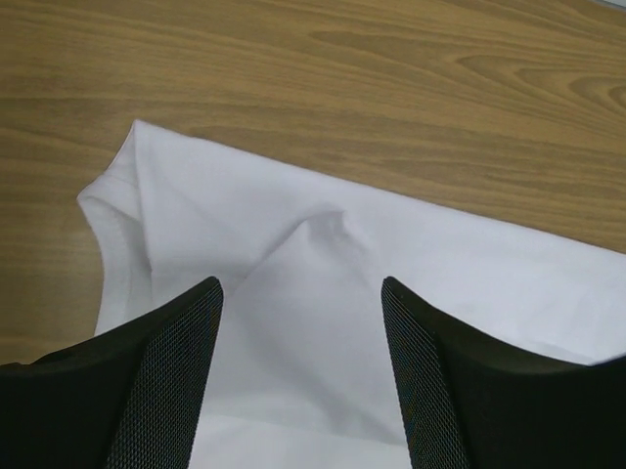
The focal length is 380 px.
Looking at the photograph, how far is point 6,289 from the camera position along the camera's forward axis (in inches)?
7.55

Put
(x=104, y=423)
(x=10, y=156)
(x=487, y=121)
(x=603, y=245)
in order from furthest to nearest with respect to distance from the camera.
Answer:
(x=603, y=245) → (x=487, y=121) → (x=10, y=156) → (x=104, y=423)

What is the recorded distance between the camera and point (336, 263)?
0.233 meters

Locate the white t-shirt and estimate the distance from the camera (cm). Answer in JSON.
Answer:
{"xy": [323, 292], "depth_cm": 23.1}

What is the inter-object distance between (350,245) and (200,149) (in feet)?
0.341

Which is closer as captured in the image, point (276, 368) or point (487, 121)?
point (276, 368)

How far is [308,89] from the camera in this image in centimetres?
22.8

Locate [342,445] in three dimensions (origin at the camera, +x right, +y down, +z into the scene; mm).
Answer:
(17, 126, 234)

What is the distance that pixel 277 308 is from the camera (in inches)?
8.83

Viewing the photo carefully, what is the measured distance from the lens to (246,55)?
21.9 centimetres

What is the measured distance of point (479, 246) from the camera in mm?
257

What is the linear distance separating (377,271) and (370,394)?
7.7 cm

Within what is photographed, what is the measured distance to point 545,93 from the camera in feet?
0.883

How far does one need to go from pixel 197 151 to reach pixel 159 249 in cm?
5.8

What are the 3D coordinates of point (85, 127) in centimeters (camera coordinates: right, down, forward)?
(-12.1, -5.9, 20.0)

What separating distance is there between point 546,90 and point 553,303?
0.152 meters

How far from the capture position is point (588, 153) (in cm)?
27.9

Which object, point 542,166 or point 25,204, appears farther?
point 542,166
